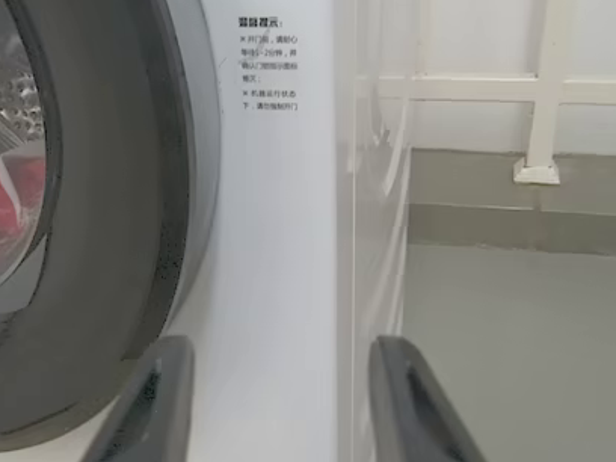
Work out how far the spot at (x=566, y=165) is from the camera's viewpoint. 141.9cm
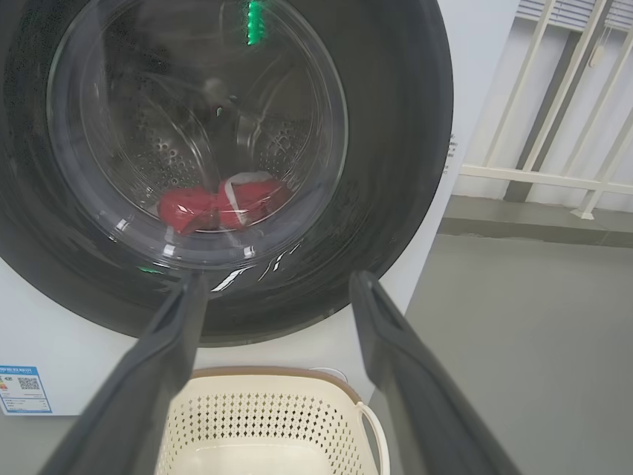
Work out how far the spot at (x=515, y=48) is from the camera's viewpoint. 142.3cm
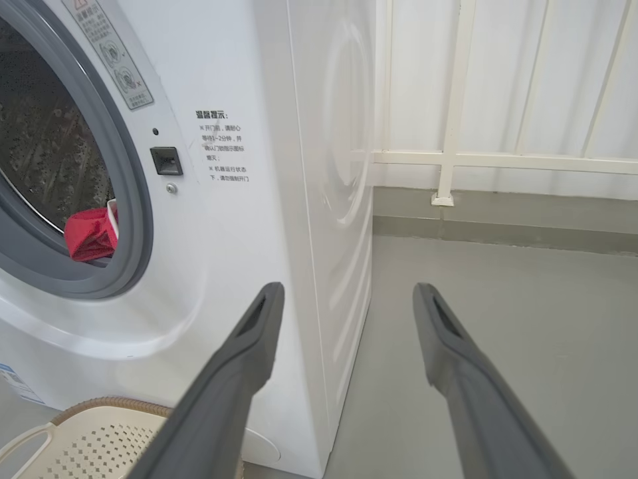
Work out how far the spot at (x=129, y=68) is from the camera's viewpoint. 24.1cm
